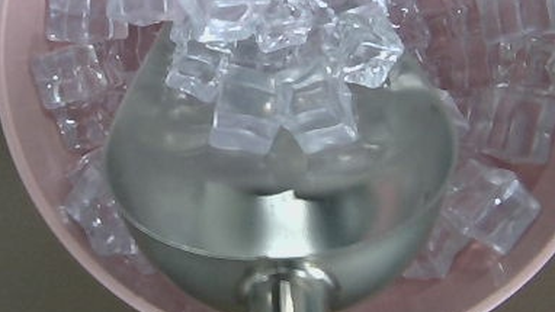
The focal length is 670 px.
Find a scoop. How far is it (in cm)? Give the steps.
Pixel: (281, 235)
Edges: (107, 170), (390, 279)
Apparent size = sqrt((390 - 107)**2 + (279 - 170)**2) = 303 px
Actual size ~ 7.5 cm
Depth = focal length * actual size / apparent size = 670 * 7.5 / 303 = 16.6 cm
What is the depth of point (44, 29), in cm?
24.2
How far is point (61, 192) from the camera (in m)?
0.231
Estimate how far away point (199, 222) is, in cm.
16.0
